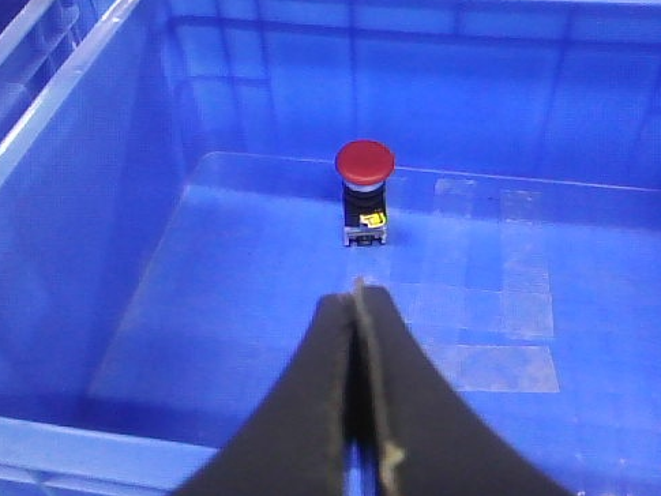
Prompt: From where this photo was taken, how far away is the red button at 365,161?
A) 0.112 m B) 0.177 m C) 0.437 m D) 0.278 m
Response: C)

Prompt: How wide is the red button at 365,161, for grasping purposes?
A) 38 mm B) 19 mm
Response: A)

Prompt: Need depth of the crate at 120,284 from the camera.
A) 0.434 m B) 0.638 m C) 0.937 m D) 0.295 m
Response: A)

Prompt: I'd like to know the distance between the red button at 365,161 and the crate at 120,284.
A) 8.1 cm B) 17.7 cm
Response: B)

